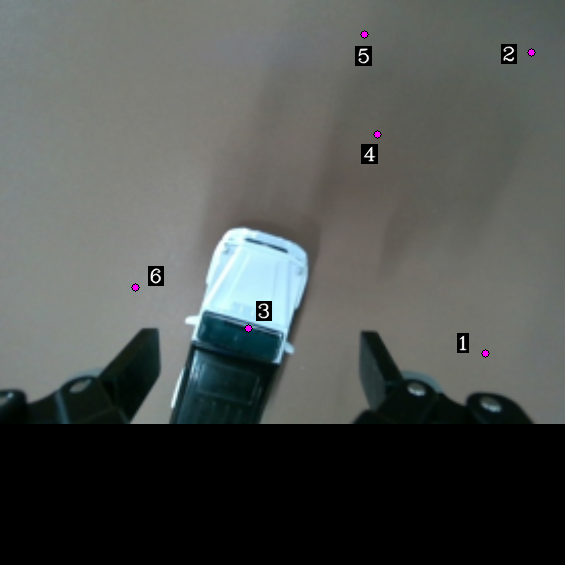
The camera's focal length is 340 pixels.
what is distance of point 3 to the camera 0.164 m
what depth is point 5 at 0.183 m
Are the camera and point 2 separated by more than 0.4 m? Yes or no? no
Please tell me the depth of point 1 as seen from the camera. 0.209 m
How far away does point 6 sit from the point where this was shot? 0.205 m
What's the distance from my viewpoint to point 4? 0.191 m
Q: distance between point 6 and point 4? 0.168 m
